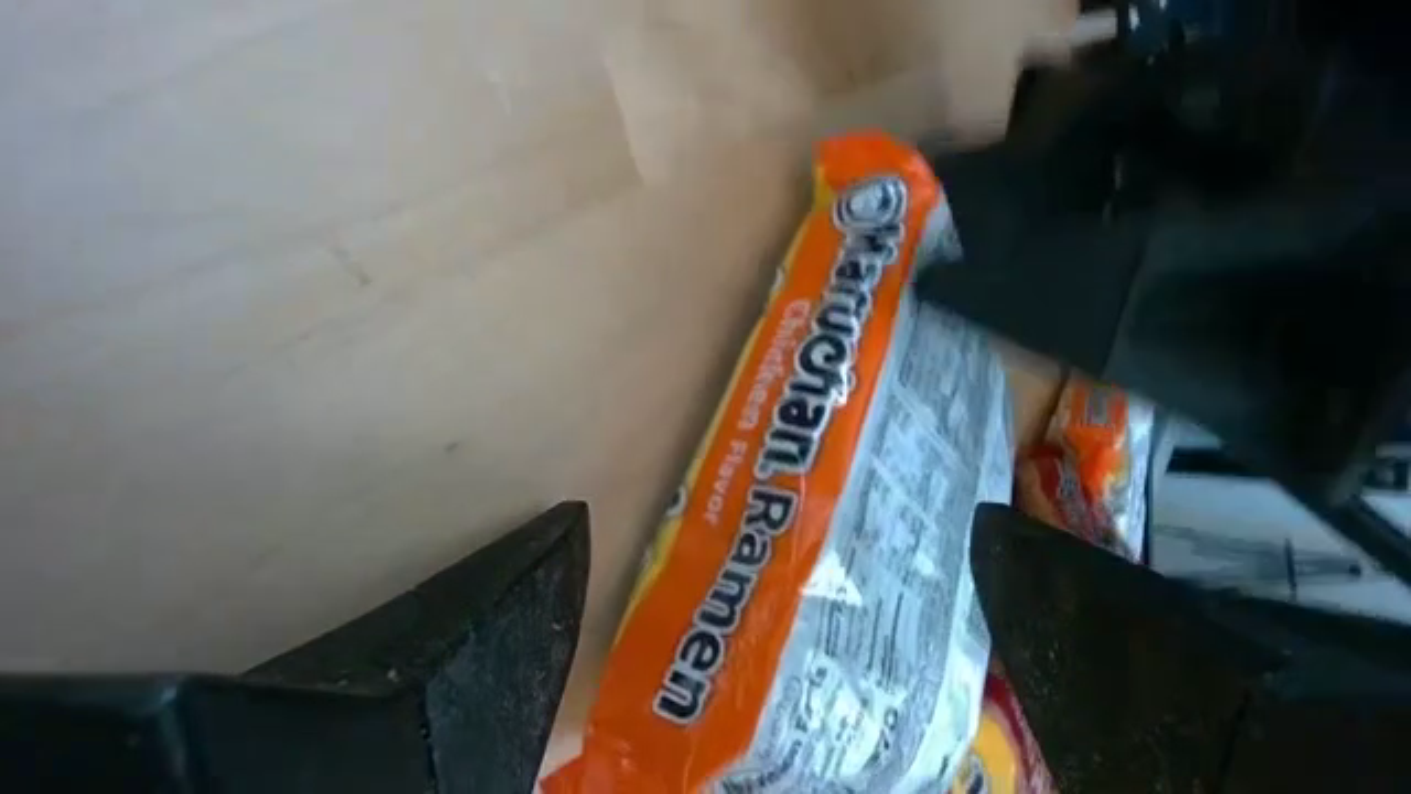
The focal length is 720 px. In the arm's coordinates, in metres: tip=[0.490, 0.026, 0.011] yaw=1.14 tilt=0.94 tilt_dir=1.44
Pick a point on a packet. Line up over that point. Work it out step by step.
Packet: at (816, 486)
Going straight down, the gripper lands at: (741, 522)
Error right in the picture ≈ 0.012 m
Error up in the picture ≈ 0.005 m
Picture right, in the arm's axes = (cos(yaw), sin(yaw)) = (cos(1.14), sin(1.14)) = (0.418, 0.909)
Picture up, in the arm's axes = (-sin(yaw), cos(yaw)) = (-0.909, 0.418)
Move = error right · picture right + error up · picture up = 0.012 · (0.418, 0.909) + 0.005 · (-0.909, 0.418) = (0.000, 0.013) m
Target = tip + move = (0.490, 0.026) + (0.000, 0.013) = (0.490, 0.039) m
Length of the move = √(0.000² + 0.013²) = 0.013 m
Lined up before the move (within 0.02 m)? 0.013 < 0.02, so yes
